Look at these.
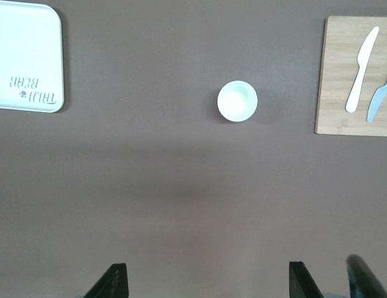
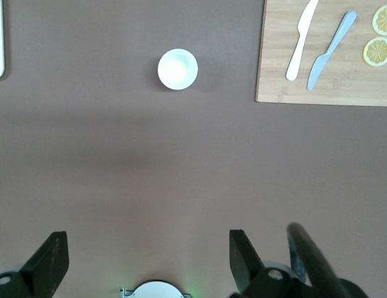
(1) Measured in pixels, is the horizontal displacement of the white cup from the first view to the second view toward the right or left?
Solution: left
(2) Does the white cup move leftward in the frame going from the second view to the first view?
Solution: no
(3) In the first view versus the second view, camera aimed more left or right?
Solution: left
